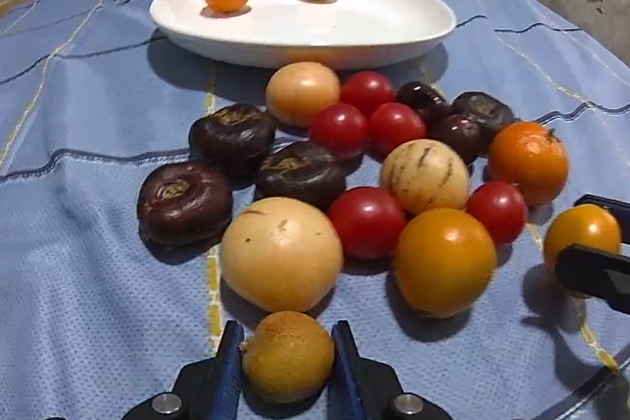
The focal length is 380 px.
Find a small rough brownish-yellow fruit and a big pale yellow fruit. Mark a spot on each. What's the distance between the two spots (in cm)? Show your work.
Small rough brownish-yellow fruit: at (289, 353), depth ≈ 10.6 cm
Big pale yellow fruit: at (283, 254), depth ≈ 12.1 cm
Difference across the image ≈ 2.8 cm
Depth difference = 12.1 - 10.6 = 1.5 cm
Distance = √(difference across the image² + depth difference²) = √(2.8² + 1.5²) = 3.2 cm
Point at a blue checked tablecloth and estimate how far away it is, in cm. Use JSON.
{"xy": [14, 266], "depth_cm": 14.8}
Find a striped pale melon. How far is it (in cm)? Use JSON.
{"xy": [425, 177], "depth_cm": 13.9}
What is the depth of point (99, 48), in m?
0.290
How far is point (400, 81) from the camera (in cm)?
23.9
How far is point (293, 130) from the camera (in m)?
0.202
